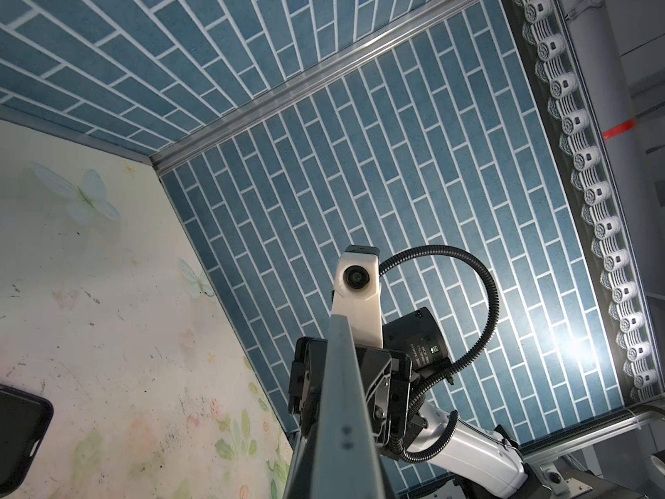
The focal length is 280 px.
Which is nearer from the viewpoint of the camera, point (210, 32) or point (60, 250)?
point (60, 250)

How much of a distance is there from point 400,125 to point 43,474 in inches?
29.30

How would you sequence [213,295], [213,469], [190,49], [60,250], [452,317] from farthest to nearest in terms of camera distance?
[452,317], [213,295], [190,49], [213,469], [60,250]

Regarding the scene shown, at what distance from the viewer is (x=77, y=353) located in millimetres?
315

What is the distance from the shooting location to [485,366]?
69.2 cm

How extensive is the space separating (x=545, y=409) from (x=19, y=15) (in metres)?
1.139

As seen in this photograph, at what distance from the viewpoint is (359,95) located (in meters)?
0.662

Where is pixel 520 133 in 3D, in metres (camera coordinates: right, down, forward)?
(0.425, -0.242, 0.644)

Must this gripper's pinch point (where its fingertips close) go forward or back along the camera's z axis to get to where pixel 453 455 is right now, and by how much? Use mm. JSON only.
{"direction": "forward", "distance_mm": 219}

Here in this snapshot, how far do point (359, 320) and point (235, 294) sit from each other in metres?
0.588

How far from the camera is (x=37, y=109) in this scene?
16.52 inches

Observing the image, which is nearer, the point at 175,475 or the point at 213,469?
the point at 175,475

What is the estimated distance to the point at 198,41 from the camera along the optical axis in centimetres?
44.0

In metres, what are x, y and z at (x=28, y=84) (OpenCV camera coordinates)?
(-0.384, -0.195, 0.381)

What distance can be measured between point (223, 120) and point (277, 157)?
136mm

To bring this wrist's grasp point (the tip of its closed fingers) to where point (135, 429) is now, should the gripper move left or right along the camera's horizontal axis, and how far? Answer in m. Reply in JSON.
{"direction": "left", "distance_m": 0.245}

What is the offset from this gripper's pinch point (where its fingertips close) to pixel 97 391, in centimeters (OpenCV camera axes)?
(-27.2, 9.3, 22.5)

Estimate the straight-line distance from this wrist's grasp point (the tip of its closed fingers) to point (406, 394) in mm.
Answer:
137

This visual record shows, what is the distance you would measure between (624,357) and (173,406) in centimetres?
101.3

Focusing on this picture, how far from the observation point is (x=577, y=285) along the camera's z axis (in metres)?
0.661

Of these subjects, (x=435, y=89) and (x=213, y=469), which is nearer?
(x=213, y=469)

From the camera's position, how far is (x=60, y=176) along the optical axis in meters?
0.403

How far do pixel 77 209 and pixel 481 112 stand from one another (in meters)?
0.771

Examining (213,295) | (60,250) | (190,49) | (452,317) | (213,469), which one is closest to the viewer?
(60,250)

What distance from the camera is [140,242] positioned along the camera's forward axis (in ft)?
1.611

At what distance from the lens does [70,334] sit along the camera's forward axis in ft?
1.043

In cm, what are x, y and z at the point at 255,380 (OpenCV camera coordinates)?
(-18.3, 29.2, 64.6)
